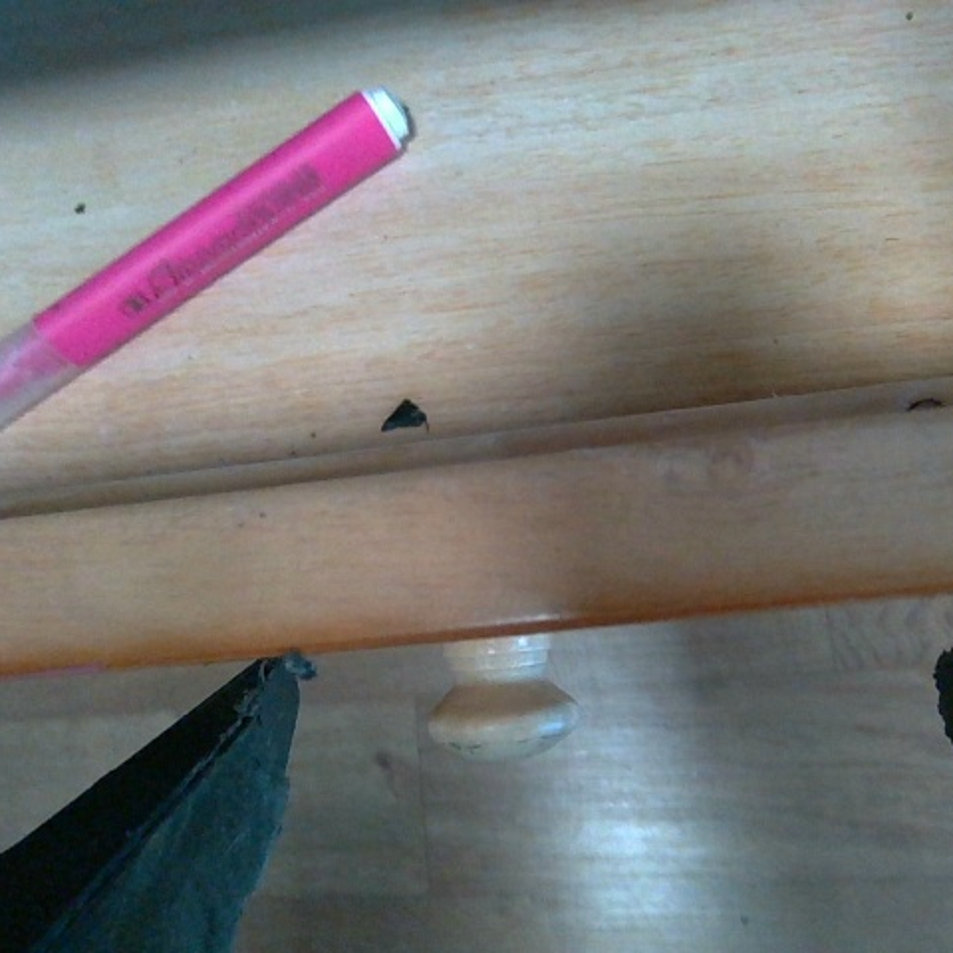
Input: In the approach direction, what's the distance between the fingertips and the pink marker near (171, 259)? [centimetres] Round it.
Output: Along where the gripper points, the separation between its tips and the pink marker near (171, 259) is 11 centimetres.
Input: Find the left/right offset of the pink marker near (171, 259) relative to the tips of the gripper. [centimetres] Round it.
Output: I need to move sideways to line up with the pink marker near (171, 259), and the move is 9 centimetres to the left.
